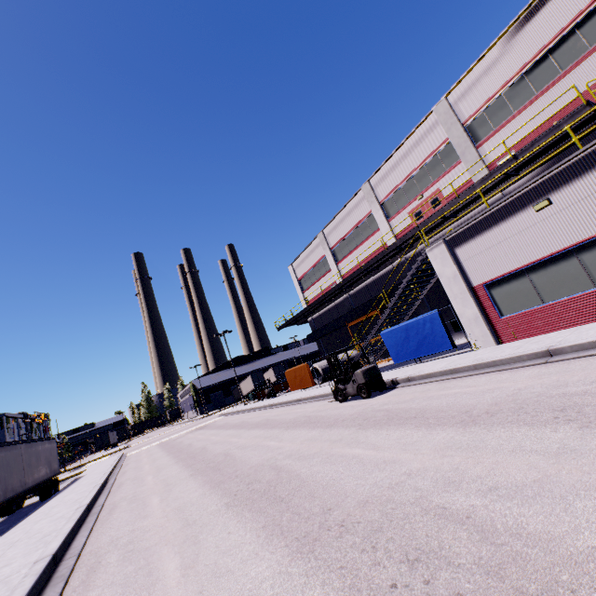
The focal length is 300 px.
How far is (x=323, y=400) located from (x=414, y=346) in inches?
226

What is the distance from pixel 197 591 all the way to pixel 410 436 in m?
4.37

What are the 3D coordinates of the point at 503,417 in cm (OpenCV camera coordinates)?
(366, 213, 530)

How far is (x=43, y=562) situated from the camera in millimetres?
5789

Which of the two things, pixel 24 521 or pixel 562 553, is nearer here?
pixel 562 553

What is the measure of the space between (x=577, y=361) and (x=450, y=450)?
4619 millimetres

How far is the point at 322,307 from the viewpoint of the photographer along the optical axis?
35.1 m

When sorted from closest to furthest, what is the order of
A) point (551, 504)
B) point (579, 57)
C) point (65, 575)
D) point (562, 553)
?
1. point (562, 553)
2. point (551, 504)
3. point (65, 575)
4. point (579, 57)

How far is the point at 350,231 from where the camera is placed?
29.3 m

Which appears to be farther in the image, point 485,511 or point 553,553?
point 485,511

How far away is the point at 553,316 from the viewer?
1048 cm

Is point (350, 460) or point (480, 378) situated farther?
point (480, 378)

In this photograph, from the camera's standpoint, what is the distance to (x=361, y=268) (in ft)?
79.9

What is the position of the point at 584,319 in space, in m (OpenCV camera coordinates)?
(9.43, 0.72, 9.81)

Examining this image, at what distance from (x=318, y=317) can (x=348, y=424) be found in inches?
1082

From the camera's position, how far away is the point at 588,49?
46.1 feet

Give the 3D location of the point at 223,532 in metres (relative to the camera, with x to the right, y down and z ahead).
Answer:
(-1.23, 3.84, 4.89)

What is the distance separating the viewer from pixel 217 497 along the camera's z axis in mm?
6742

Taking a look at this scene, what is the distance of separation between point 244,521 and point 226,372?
68.3 meters

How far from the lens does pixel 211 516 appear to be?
5.76 meters

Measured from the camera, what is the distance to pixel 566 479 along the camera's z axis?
3135 millimetres

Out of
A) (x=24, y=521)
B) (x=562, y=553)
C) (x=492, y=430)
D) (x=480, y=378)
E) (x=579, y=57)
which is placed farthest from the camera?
(x=579, y=57)

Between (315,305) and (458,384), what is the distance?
24775 millimetres
